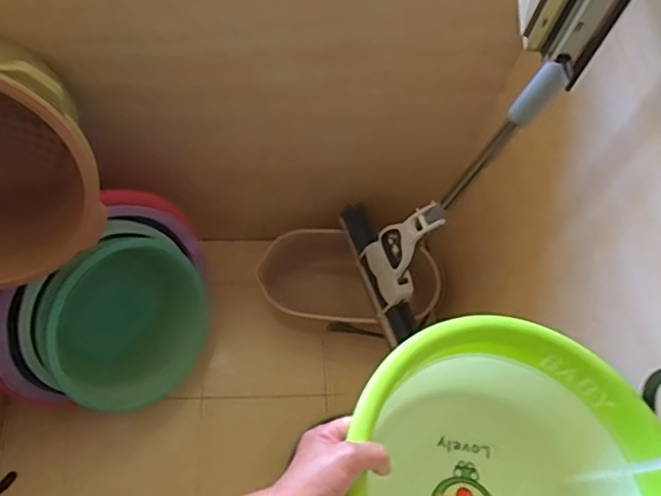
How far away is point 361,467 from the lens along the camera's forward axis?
1.464 ft

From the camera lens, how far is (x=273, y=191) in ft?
4.54

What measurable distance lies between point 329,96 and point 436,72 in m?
0.22

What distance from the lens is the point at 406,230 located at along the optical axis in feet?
3.34

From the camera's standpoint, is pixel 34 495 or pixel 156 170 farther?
pixel 156 170

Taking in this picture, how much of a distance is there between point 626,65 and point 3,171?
3.160ft

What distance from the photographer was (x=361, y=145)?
1.23 metres

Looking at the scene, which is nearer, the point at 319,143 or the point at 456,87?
the point at 456,87

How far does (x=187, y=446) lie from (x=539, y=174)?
92.8 centimetres

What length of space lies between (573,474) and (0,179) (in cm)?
98.1

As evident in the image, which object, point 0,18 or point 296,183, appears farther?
point 296,183

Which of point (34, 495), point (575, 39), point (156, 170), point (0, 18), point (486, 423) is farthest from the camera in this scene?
point (156, 170)

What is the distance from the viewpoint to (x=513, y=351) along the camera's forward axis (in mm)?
598

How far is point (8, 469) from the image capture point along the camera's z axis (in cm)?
116.5

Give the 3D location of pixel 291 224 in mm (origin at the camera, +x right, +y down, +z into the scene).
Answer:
(-106, -62, 1460)

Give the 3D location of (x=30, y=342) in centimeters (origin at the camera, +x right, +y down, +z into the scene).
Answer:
(-57.0, 18.0, 100.5)

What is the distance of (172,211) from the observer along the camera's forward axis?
1.21m

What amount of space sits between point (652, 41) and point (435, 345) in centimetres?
43.4

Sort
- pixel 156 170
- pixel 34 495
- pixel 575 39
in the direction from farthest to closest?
pixel 156 170
pixel 34 495
pixel 575 39

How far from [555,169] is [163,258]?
749 mm

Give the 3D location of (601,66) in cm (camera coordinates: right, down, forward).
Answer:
(35.7, -24.1, 76.5)

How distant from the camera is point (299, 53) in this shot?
3.484 ft

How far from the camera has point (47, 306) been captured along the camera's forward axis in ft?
3.30
